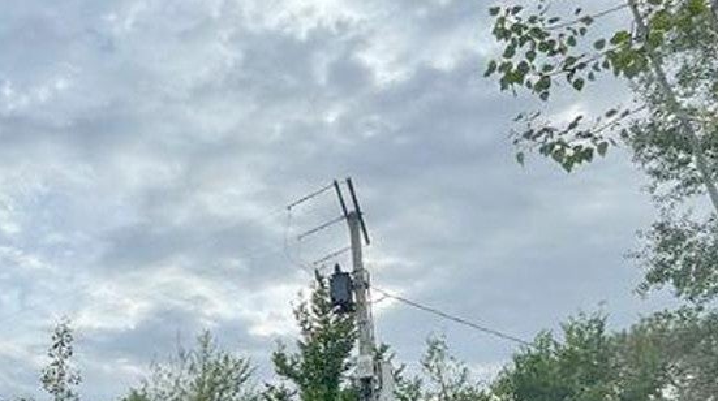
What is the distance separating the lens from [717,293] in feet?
85.7

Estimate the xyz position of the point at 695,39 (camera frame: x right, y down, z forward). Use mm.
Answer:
(2415, -1183, 7374)

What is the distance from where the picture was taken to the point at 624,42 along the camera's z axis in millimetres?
5834

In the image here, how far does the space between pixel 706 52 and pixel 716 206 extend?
756 centimetres

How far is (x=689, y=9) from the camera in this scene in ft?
18.6

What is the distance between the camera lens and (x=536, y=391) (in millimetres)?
35397

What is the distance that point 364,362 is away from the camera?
2016 centimetres

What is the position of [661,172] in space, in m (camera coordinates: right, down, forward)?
(7.92, -0.72, 26.64)

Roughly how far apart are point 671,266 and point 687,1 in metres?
22.1

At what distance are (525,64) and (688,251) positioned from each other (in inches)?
868

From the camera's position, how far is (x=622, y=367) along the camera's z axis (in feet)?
128

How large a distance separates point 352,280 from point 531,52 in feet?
52.1

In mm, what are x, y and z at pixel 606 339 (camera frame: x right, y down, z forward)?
(9994, 5849, 40470)

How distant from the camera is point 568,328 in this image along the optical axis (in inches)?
1596

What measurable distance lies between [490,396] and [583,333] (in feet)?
22.7

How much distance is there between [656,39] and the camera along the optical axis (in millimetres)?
5726

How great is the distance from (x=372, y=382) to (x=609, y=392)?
59.7 feet

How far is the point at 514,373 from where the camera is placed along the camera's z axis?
36.1m
